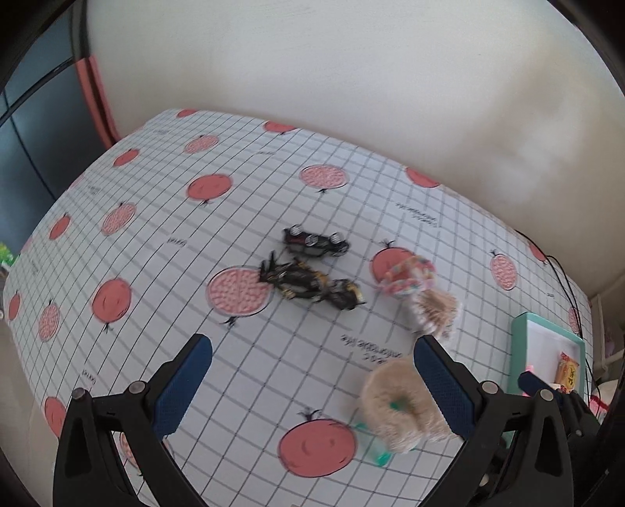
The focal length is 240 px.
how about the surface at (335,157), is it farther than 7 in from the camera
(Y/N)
Y

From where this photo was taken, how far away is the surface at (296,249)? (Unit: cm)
25.5

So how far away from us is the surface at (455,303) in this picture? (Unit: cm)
22.8

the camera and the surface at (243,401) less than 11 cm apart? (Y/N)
N

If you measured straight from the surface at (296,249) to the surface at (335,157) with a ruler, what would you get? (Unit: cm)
21.7

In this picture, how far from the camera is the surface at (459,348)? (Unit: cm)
22.9

